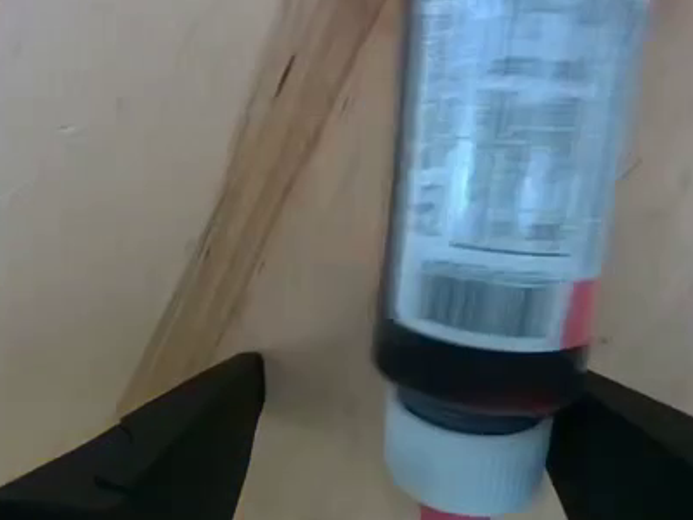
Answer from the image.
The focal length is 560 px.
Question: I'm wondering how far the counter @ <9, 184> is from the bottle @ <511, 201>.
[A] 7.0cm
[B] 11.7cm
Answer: A

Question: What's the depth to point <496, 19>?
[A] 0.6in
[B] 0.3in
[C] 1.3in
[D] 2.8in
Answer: D

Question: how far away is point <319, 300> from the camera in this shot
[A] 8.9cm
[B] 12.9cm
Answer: A

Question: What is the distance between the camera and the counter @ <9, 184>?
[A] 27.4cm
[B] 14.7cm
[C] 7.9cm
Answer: C

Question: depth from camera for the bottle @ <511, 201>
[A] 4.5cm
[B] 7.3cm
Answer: B

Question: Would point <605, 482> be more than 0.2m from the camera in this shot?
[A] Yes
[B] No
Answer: B

